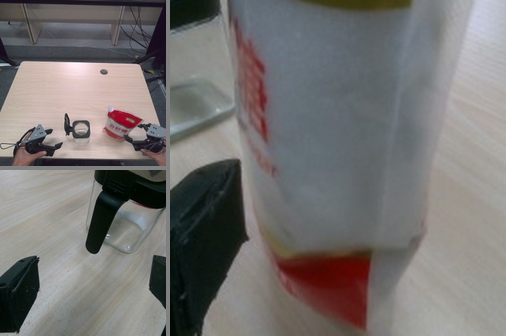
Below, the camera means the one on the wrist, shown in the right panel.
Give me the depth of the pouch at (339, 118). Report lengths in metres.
Around 0.075 metres.
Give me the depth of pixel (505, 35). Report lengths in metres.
Around 0.346 metres.
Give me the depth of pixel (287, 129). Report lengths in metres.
Around 0.082 metres.
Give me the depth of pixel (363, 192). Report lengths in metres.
Around 0.087 metres.
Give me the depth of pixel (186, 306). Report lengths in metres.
Around 0.069 metres.
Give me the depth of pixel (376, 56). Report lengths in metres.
Around 0.065 metres.
